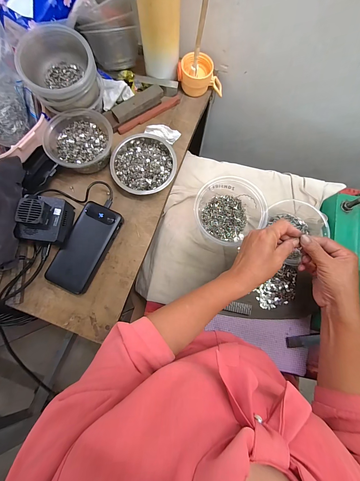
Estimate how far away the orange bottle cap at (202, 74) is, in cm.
46.4
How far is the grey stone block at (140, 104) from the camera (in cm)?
44.6
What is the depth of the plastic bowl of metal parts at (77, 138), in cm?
41.1
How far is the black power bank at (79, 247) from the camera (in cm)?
39.6
